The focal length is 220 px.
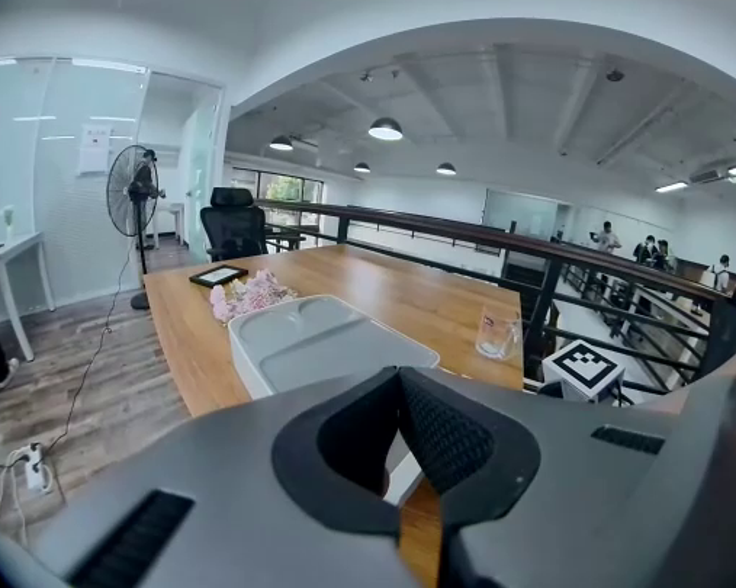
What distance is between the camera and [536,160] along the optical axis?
14.474ft

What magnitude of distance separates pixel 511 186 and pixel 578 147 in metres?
2.223

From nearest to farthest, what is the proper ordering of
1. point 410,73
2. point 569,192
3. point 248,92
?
1. point 248,92
2. point 410,73
3. point 569,192

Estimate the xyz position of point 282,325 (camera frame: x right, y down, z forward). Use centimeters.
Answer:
(-12.8, 4.9, 32.3)

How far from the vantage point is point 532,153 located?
4.381m

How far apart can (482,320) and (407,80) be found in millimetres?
4635

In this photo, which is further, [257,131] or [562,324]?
[257,131]

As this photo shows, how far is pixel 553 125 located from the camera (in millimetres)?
3090

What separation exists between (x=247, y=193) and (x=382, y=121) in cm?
229.9

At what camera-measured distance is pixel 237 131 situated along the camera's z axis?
4.114 meters

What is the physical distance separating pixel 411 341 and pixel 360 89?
16.878 feet

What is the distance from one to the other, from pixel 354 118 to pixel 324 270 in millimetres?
5871

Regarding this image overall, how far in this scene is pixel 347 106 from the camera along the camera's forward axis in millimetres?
4107

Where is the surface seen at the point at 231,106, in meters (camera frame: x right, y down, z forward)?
(-1.796, -2.253, 1.964)

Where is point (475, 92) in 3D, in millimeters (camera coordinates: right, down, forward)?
(2016, -3918, 2897)

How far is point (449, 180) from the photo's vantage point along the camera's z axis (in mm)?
5827

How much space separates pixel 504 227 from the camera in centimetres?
601.1

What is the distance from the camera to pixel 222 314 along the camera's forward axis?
42.5cm

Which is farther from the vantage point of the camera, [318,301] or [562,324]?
[562,324]

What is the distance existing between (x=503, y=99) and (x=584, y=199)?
3929 millimetres

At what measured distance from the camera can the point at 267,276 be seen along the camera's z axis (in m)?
0.464

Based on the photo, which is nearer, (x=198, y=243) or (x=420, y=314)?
(x=420, y=314)

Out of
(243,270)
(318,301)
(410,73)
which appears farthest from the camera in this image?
(410,73)
